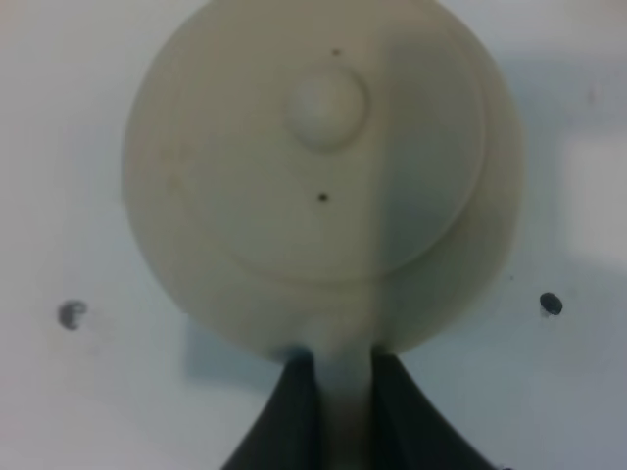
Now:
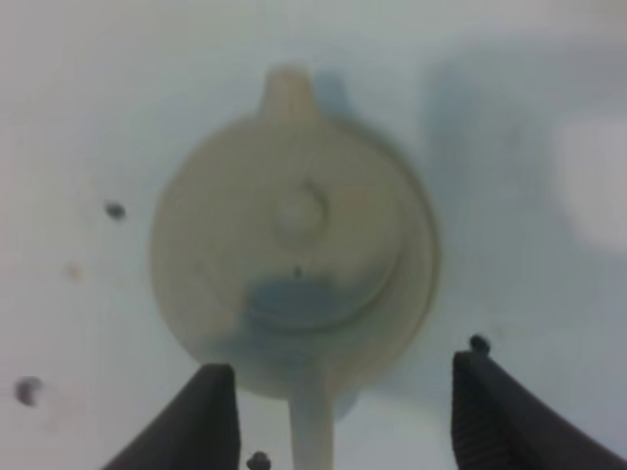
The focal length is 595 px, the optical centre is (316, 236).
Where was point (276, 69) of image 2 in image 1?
out of view
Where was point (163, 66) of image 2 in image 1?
out of view
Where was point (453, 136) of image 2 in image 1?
[547, 74]
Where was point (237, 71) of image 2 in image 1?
out of view
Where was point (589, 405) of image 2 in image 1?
out of view
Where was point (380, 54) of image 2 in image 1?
out of view
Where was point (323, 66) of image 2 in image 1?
out of view
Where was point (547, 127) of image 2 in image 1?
out of view
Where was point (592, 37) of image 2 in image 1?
out of view
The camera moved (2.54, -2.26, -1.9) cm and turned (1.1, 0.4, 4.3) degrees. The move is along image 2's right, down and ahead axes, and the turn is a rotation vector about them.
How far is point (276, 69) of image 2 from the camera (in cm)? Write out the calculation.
In image 1: out of view, so can't triangulate
Depth by eye ≈ 25.3 cm
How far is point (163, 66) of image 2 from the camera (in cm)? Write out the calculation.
In image 1: out of view, so can't triangulate
Depth by eye ≈ 25.3 cm
